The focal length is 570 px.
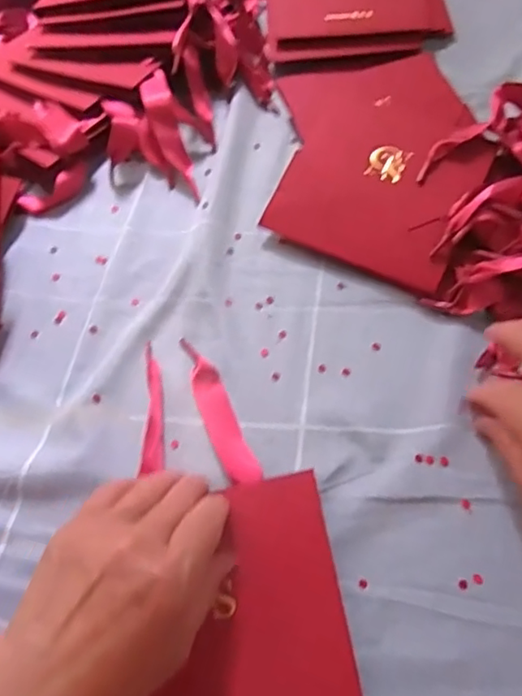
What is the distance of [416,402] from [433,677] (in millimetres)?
148

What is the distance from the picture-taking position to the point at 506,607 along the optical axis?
1.023ft

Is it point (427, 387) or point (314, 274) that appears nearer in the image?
point (427, 387)

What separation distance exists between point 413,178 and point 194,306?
0.623ft

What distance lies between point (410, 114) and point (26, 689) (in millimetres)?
456

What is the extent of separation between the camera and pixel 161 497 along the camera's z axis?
30.8 cm

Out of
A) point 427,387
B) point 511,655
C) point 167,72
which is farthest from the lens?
point 167,72

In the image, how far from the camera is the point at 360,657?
0.31 metres

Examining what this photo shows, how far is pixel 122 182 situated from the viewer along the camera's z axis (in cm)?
47.8

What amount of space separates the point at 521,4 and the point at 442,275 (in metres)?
0.36

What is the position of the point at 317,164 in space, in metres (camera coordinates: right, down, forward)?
(0.044, -0.143, 0.436)

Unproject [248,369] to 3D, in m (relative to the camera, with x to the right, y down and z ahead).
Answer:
(-0.008, 0.014, 0.387)

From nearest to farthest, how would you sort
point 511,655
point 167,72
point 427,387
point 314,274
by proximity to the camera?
point 511,655 < point 427,387 < point 314,274 < point 167,72

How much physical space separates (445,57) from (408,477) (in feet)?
1.33

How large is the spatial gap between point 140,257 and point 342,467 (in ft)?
0.72

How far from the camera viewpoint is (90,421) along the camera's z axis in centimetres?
37.1

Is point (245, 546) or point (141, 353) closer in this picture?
point (245, 546)

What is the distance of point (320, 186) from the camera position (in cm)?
43.0

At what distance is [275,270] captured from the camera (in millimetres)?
423

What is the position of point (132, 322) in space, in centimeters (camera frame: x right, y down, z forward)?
(-9.1, -1.9, 41.1)

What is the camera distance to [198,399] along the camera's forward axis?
1.242 feet

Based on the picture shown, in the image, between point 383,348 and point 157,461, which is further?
point 383,348

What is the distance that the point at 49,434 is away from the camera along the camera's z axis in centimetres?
37.4
